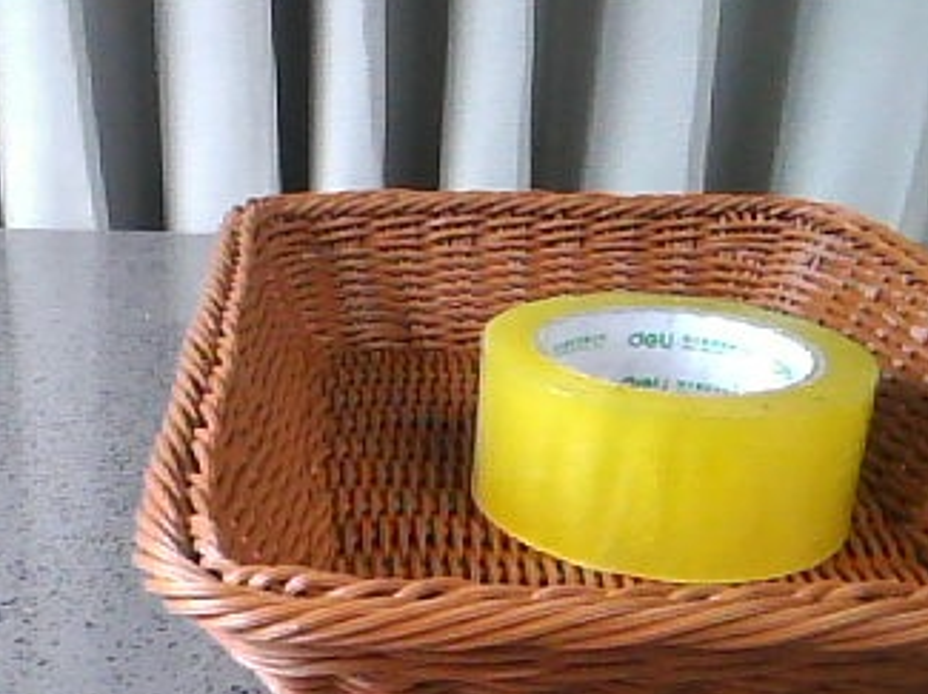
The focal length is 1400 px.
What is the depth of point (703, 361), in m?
0.434
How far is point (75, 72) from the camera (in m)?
0.725
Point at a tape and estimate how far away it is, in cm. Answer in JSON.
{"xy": [666, 435], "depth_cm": 35.3}
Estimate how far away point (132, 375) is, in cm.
55.0
